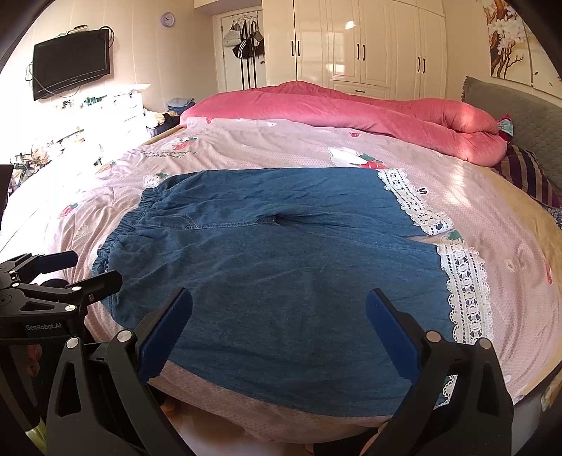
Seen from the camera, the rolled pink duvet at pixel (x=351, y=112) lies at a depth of 66 cm.
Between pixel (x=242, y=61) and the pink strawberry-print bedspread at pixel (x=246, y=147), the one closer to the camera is the pink strawberry-print bedspread at pixel (x=246, y=147).
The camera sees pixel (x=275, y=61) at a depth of 208 cm.
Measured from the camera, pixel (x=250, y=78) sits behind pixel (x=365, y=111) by 212 cm.
